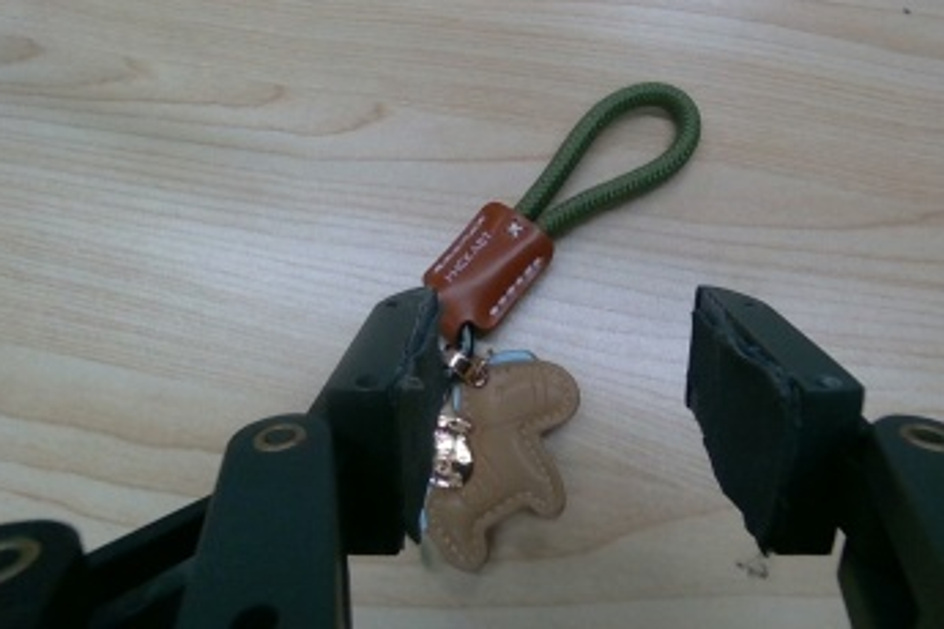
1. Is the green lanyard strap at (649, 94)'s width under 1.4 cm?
No.
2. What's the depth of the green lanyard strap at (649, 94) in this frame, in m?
0.181
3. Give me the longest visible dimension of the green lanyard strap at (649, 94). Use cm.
6.1
